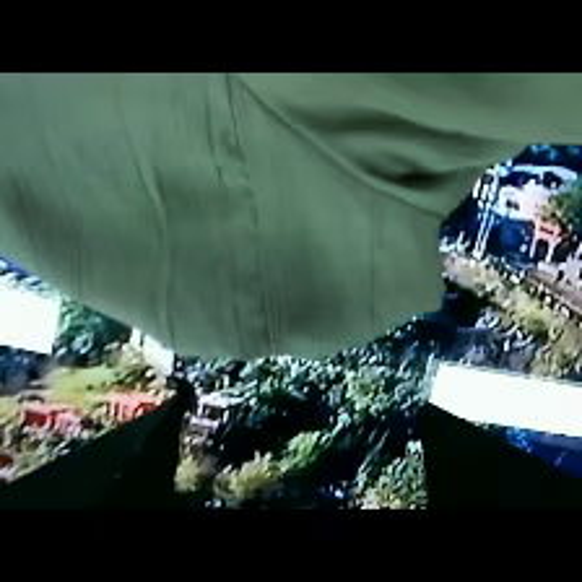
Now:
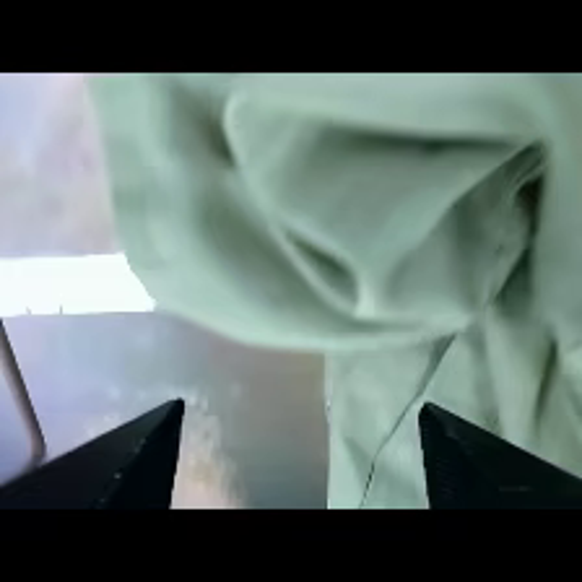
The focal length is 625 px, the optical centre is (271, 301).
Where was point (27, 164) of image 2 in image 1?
out of view
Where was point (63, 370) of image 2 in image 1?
out of view
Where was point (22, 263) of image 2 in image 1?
out of view
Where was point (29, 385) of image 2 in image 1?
out of view
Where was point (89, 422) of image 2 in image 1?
out of view
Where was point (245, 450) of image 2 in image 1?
out of view
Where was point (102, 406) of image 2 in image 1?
out of view
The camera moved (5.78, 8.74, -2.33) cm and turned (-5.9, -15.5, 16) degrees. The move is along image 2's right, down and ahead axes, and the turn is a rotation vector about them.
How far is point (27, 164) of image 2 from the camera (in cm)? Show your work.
Match in image 1: out of view, so can't triangulate
Estimated depth ≈ 28.2 cm
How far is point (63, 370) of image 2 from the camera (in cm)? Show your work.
Match in image 1: out of view, so can't triangulate
Estimated depth ≈ 31.8 cm
